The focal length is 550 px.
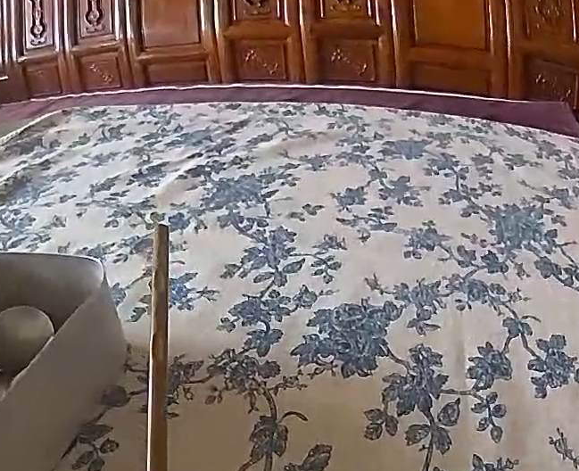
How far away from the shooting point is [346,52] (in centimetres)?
129.5

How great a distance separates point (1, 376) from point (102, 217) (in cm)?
19.8

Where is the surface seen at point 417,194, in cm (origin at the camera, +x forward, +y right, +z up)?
(45.4, 10.8, 3.7)

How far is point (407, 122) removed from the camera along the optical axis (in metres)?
0.63

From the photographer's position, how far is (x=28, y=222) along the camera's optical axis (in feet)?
1.49

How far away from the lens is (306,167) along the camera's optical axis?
51.4 centimetres

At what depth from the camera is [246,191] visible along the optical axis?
18.48 inches

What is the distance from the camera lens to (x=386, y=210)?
427 mm

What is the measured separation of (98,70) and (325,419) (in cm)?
150.5

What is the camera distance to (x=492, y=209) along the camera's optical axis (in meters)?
0.43

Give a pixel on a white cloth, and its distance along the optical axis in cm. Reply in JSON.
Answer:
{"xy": [471, 331], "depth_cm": 29.7}

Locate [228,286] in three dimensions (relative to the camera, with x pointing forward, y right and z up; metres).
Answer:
(0.339, -0.038, -0.032)

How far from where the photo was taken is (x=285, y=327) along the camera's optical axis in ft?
0.99

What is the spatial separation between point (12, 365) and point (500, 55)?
122.8cm

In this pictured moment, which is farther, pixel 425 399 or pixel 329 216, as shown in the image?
pixel 329 216

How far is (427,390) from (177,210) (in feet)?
0.84

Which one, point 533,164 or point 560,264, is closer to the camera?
point 560,264

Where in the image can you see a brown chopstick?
(156, 420)

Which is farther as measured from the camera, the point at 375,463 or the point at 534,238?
the point at 534,238
